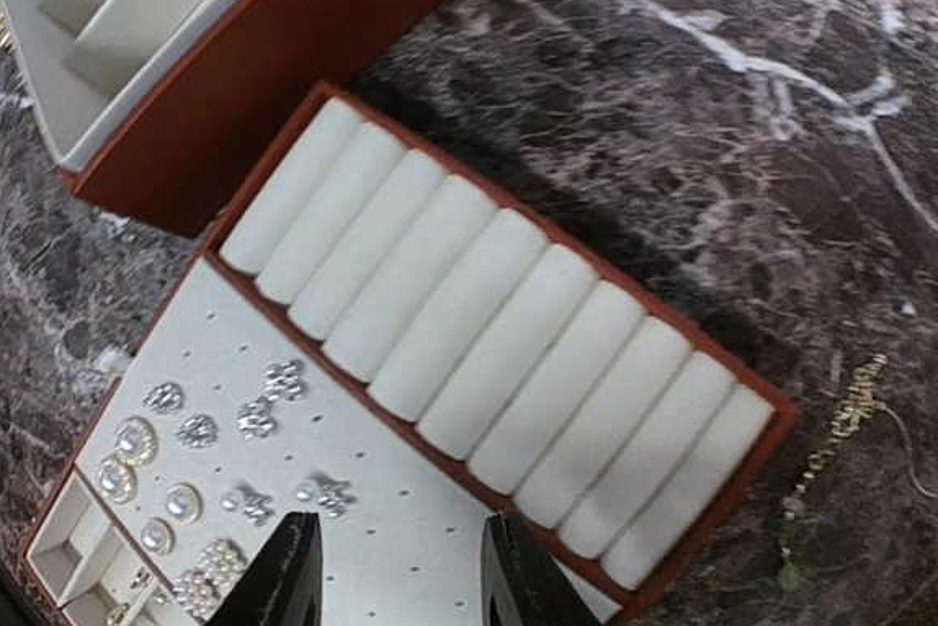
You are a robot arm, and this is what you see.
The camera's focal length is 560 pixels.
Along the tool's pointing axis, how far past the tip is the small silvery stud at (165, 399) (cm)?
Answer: 5.4
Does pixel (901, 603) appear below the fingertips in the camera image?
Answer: yes
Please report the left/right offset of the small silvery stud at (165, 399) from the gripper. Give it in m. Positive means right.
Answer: -0.069
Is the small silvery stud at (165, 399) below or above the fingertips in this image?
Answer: above
